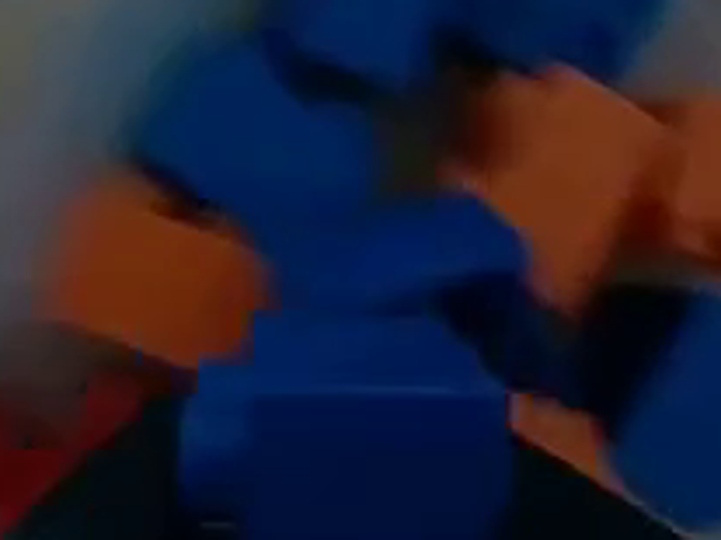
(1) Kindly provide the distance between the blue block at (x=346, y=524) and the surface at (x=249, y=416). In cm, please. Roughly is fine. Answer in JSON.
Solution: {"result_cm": 1}
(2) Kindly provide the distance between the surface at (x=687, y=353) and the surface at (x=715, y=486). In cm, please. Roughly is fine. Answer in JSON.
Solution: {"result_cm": 2}
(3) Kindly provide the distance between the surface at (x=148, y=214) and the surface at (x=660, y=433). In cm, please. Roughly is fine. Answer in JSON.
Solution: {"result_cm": 8}
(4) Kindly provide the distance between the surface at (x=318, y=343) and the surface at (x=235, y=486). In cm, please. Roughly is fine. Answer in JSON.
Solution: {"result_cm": 2}
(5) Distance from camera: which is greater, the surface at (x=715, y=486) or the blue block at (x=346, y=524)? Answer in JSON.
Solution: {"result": "surface at (x=715, y=486)"}
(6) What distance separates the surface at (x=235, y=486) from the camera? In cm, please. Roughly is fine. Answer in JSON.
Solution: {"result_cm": 8}
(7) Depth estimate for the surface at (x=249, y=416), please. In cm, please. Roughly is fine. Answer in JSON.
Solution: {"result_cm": 8}
